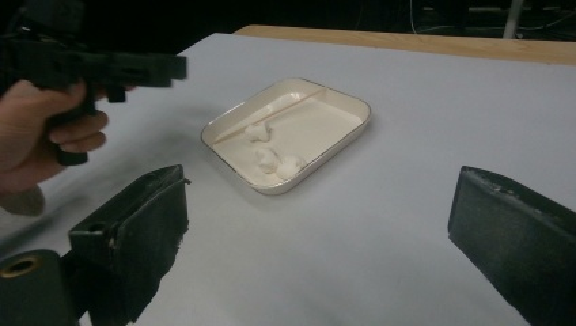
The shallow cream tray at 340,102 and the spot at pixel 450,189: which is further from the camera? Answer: the shallow cream tray at 340,102
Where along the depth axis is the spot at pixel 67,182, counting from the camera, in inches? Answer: approx. 14.4 inches
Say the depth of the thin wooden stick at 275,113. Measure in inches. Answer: approx. 14.4 inches
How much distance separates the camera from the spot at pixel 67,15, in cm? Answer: approx. 25.2 centimetres
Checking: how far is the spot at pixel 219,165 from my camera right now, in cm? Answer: approx. 32.0 centimetres
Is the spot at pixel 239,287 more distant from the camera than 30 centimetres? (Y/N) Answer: N
